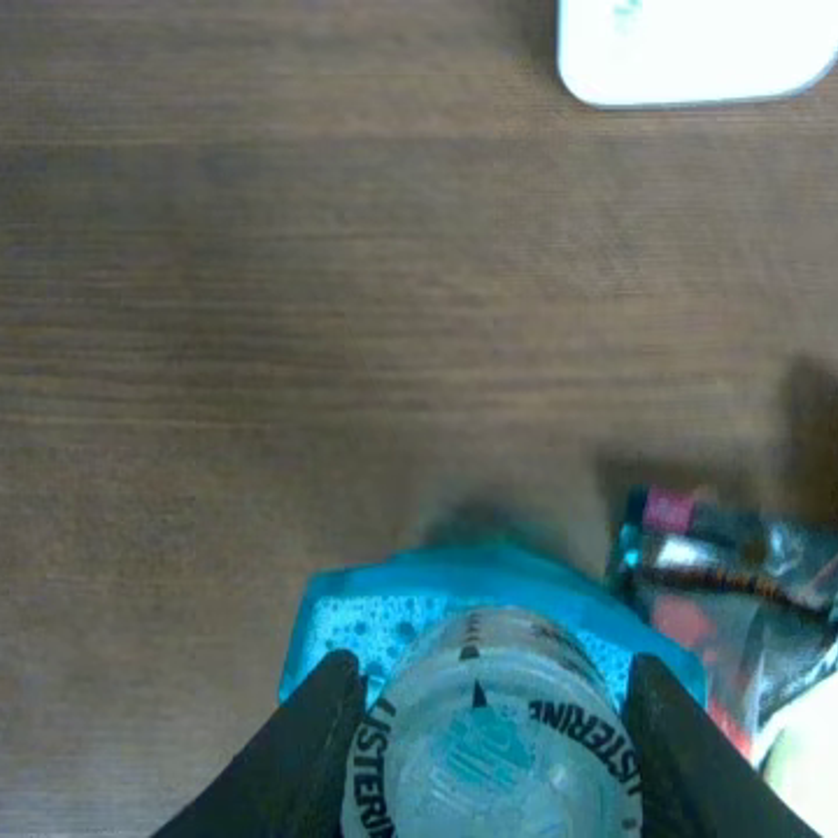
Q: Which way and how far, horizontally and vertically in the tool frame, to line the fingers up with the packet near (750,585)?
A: 7.9 cm to the right, then 7.0 cm down
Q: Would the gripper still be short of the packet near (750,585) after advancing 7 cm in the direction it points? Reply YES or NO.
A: YES
